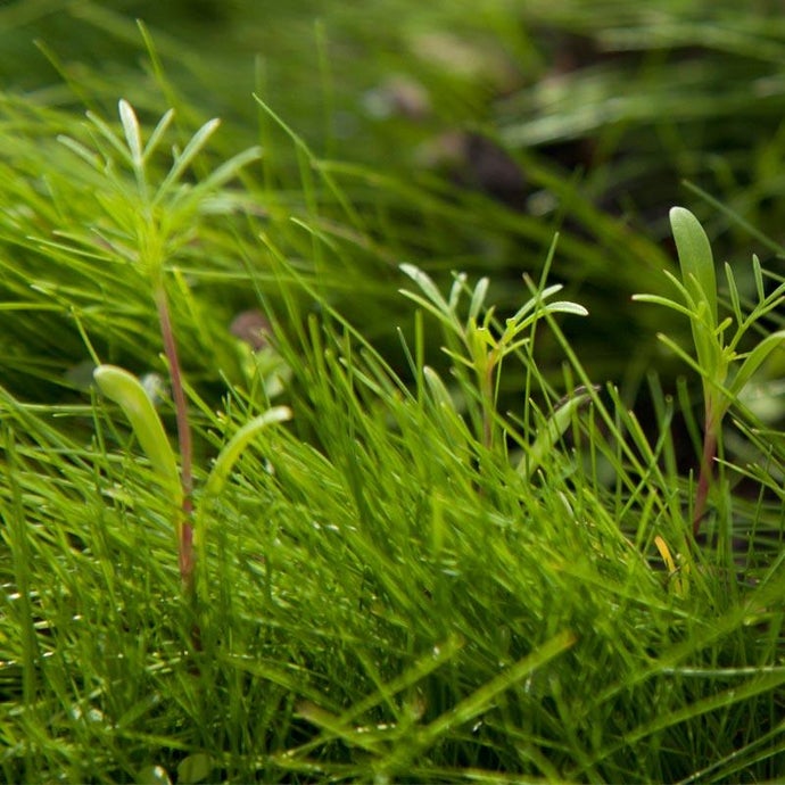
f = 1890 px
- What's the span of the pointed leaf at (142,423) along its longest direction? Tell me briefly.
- Lengthwise, the pointed leaf at (142,423) comes in at around 0.016m.
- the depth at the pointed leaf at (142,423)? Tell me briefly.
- The estimated depth of the pointed leaf at (142,423) from the camera is 0.200m.
